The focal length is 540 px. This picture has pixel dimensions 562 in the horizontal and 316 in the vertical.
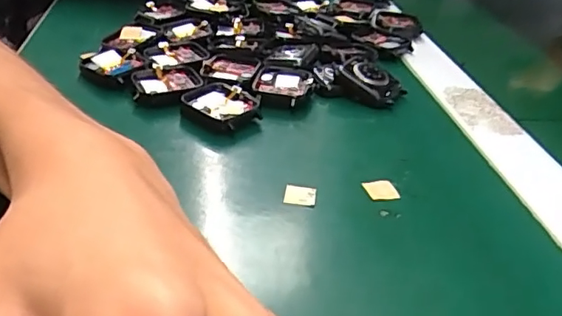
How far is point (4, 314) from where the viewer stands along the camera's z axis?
128 millimetres

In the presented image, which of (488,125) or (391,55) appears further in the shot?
(391,55)

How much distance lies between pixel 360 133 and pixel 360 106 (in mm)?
26

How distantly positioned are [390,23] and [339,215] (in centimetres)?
27.3

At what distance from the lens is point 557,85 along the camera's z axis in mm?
1363

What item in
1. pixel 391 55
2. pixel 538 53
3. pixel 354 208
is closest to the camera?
pixel 354 208

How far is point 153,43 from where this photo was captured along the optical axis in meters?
0.403

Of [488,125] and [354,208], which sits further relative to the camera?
[488,125]

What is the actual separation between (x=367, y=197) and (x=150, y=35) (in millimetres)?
231

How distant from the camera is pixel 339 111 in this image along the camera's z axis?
1.213 feet

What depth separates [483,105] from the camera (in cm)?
36.9

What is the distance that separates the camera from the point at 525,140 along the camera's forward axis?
0.333 m

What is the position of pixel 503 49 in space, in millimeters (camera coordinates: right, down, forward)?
(607, -296, 1499)

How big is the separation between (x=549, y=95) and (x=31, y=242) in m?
1.489

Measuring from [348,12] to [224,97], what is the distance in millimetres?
202

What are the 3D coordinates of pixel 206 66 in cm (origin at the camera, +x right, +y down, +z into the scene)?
(-5.2, -6.4, 37.7)

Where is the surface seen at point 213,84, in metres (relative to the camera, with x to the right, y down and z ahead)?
(-0.044, -0.048, 0.348)

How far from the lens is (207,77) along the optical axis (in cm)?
36.7

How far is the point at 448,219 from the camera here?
0.863 ft

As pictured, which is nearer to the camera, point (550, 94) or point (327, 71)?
point (327, 71)

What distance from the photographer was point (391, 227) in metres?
0.257

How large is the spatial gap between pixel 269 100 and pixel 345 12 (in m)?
0.185

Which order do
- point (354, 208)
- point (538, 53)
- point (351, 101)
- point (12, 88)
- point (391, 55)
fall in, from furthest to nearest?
point (538, 53) → point (391, 55) → point (351, 101) → point (354, 208) → point (12, 88)
